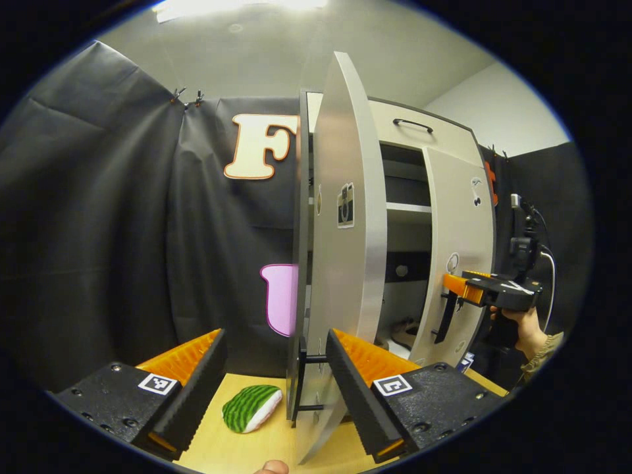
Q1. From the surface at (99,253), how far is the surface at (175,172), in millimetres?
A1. 395 millimeters

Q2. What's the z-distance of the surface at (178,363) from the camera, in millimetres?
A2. 76 millimeters

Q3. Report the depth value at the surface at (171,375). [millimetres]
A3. 63 millimeters

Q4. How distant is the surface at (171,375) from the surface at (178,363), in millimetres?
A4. 13 millimeters

